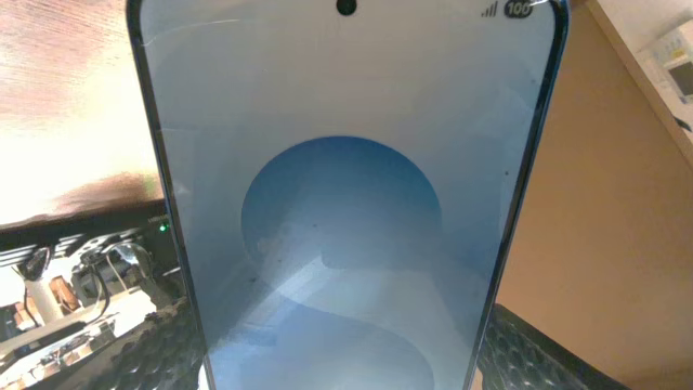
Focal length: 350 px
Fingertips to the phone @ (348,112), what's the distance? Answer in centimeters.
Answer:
5.7 centimeters
